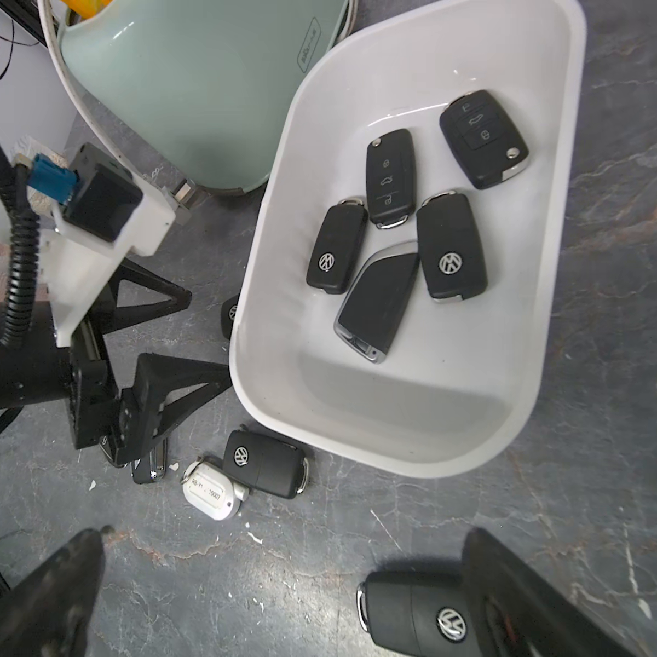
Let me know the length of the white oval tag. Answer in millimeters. 50 mm
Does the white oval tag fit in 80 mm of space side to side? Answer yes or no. Yes
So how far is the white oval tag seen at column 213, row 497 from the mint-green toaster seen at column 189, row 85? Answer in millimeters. 273 mm
